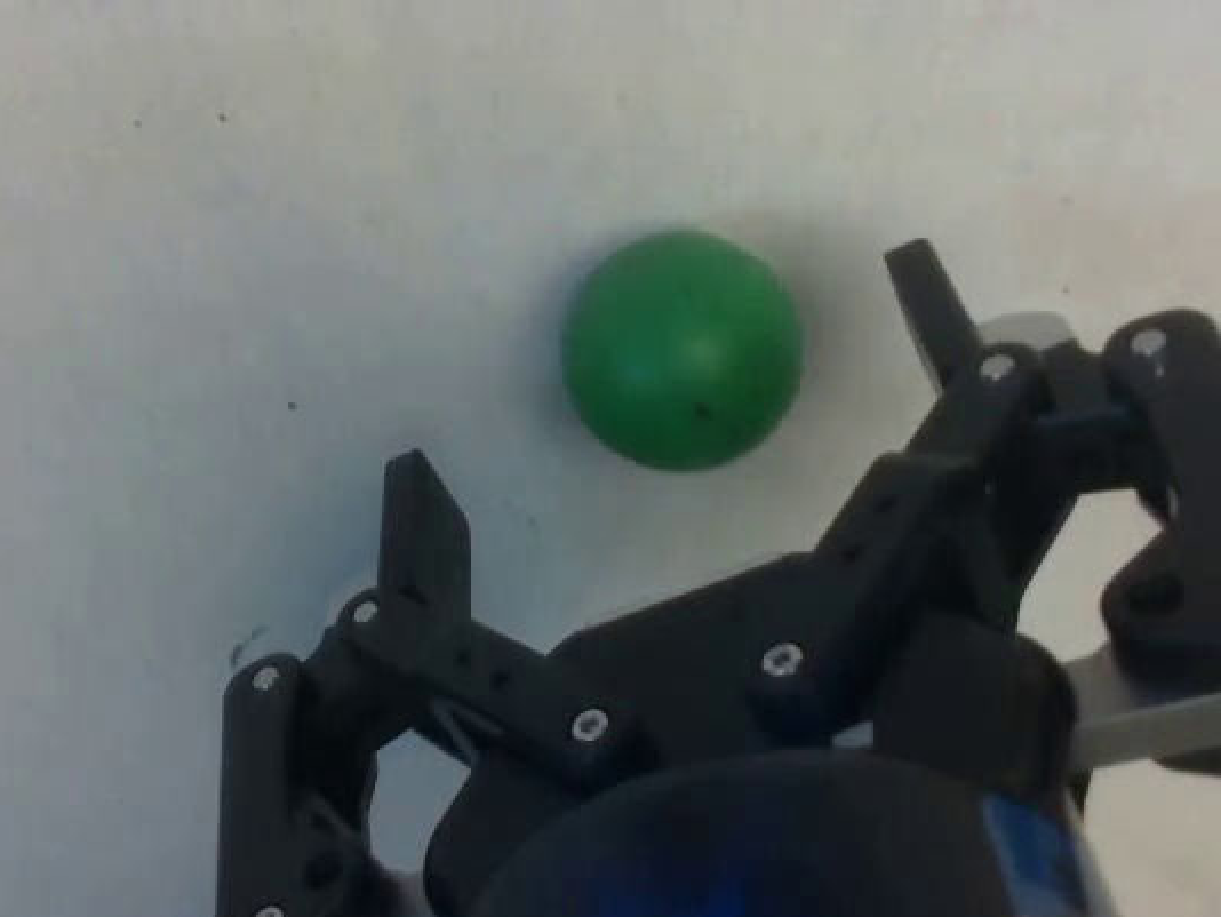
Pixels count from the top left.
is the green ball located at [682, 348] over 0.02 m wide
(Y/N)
Y
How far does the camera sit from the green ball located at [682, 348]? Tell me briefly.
Depth: 0.241 m.
